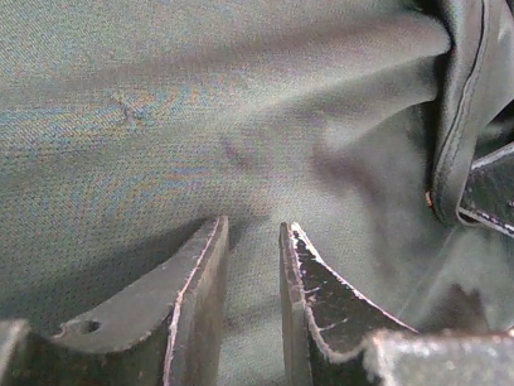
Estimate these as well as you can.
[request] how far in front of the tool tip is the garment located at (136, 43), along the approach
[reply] 2.6 centimeters
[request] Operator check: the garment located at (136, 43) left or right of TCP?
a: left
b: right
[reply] a
